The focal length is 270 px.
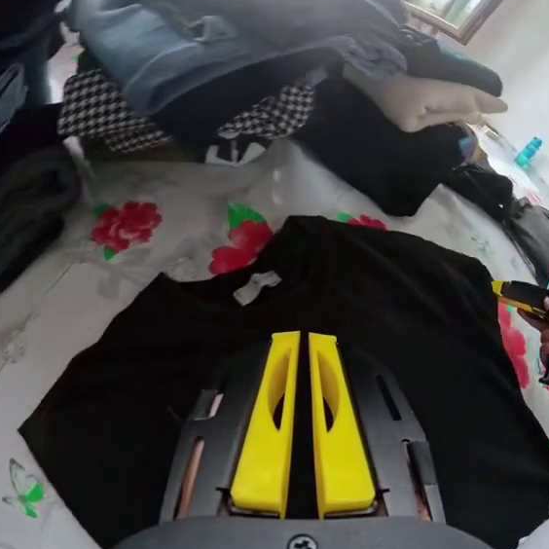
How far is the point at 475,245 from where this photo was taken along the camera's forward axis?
19.26 inches

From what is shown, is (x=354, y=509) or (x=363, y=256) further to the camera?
(x=363, y=256)

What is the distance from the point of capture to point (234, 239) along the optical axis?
0.33m

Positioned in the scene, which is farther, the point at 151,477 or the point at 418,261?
the point at 418,261

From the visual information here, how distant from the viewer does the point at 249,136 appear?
0.39 metres

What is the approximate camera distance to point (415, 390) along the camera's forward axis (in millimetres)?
259

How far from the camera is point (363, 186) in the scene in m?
0.45

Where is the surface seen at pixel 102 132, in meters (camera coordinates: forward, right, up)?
(0.273, -0.202, 0.175)

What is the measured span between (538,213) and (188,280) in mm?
904

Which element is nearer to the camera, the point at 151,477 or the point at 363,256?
the point at 151,477

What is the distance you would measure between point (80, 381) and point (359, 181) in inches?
18.79

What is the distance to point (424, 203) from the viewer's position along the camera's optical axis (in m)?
0.51

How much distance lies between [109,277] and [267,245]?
7.03 inches

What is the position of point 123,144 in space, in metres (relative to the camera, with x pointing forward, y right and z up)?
(0.324, -0.202, 0.180)

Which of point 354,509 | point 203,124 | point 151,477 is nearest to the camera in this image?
point 354,509

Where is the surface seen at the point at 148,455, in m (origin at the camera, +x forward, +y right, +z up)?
(0.173, -0.105, -0.135)

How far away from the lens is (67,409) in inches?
7.01

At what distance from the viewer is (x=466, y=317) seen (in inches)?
12.50

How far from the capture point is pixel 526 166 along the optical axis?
52.14 inches

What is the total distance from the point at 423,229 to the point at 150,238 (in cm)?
44.1

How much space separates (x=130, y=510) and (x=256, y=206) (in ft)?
1.19

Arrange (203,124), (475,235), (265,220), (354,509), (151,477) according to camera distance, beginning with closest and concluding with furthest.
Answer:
(354,509)
(151,477)
(203,124)
(265,220)
(475,235)

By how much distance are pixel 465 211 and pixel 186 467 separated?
0.73 m
